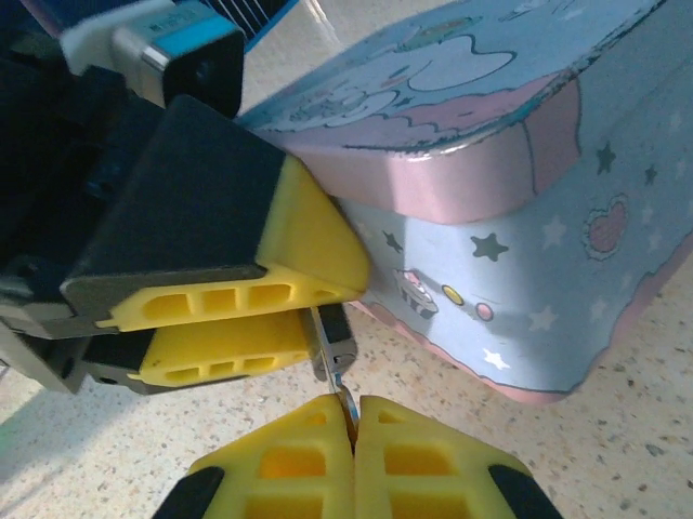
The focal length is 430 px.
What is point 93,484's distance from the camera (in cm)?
24.2

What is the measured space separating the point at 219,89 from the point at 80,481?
24.3cm

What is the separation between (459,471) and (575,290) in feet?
0.16

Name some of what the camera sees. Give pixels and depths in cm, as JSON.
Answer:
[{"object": "padlock", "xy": [338, 341], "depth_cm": 10.9}, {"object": "slim key", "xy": [344, 396], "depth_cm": 9.0}]

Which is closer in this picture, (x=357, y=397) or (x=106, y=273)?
(x=106, y=273)

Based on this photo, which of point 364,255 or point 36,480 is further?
point 36,480

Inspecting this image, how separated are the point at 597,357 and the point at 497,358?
26 millimetres

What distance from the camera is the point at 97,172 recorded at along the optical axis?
0.10m

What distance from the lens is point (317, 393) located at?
20.1 cm

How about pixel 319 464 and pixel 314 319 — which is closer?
pixel 319 464

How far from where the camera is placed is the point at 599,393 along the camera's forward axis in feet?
0.46

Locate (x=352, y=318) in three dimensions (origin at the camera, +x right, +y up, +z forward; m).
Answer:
(0.002, -0.028, 0.218)

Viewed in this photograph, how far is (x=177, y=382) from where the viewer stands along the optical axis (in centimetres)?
13.2

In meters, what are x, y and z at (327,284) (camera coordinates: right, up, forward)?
(-0.005, -0.005, 0.104)

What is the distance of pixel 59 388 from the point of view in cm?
12.4

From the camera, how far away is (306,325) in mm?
128

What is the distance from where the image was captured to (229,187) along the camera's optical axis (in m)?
0.10

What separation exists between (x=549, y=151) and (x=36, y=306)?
0.10 m
